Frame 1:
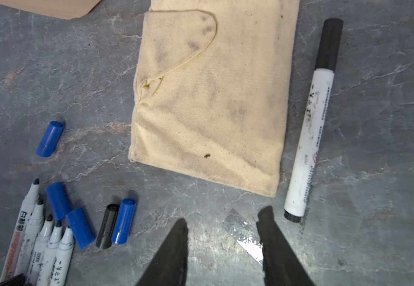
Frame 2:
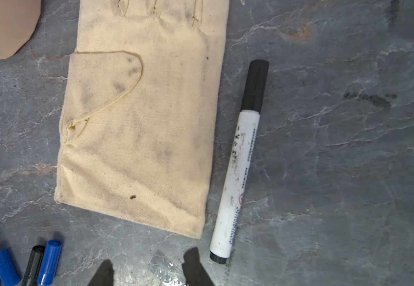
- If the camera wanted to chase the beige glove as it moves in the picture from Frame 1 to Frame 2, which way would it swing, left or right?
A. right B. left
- B.
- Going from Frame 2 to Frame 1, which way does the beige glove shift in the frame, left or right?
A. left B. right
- B.
